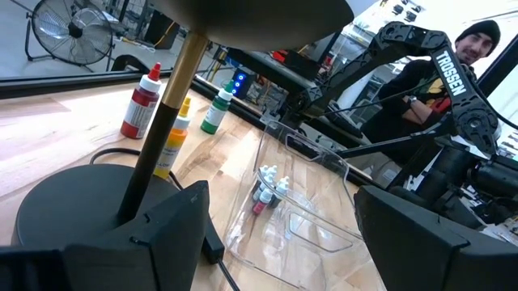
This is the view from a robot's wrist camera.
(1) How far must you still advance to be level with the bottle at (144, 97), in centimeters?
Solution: 29.6
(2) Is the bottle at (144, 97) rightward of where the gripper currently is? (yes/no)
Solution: No.
